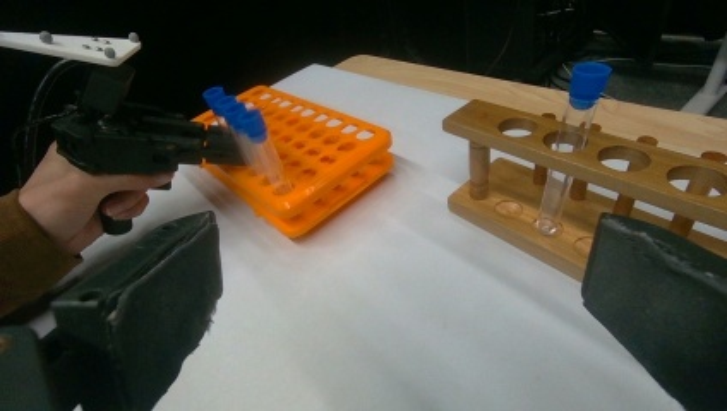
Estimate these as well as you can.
**Question:** Is it untrue that the blue cap at (592, 72) is not left of the test tube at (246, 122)?
a) yes b) no
**Answer:** b

**Question:** After a quarter turn clockwise, is the test tube below or above the blue cap at (592, 72)?
a) below b) above
**Answer:** b

